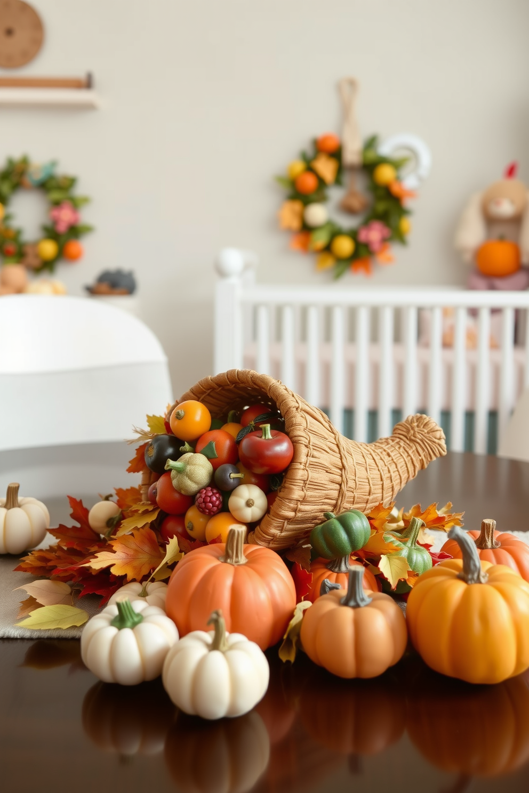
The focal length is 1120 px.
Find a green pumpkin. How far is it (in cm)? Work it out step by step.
Position in the image: (340, 534)
Opposite edges: (312, 547), (368, 521)
Span in pixels = √((368 - 312)² + (547 - 521)²) = 62 px
Physical span ≈ 5.4 cm
Depth = focal length × physical span / span in pixels = 1120 × 5.4 / 62 = 97.5 cm
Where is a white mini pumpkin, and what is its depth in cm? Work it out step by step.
Position in the image: (216, 672)
Opposite edges: (162, 672), (269, 673)
Span in pixels = √((269 - 162)² + (673 - 672)²) = 107 px
Physical span ≈ 8.1 cm
Depth = focal length × physical span / span in pixels = 1120 × 8.1 / 107 = 84.8 cm
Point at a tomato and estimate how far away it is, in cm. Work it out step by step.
Position in the image: (265, 450)
Opposite edges: (239, 450), (294, 451)
Span in pixels = √((294 - 239)² + (451 - 450)²) = 55 px
Physical span ≈ 4.9 cm
Depth = focal length × physical span / span in pixels = 1120 × 4.9 / 55 = 99.8 cm
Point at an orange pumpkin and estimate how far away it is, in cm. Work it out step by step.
Position in the image: (232, 590)
Opposite edges: (169, 580), (294, 598)
Span in pixels = √((294 - 169)² + (598 - 580)²) = 126 px
Physical span ≈ 10.7 cm
Depth = focal length × physical span / span in pixels = 1120 × 10.7 / 126 = 95.1 cm
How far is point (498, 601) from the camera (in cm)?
90.0
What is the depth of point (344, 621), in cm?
90.3
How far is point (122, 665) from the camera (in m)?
0.90
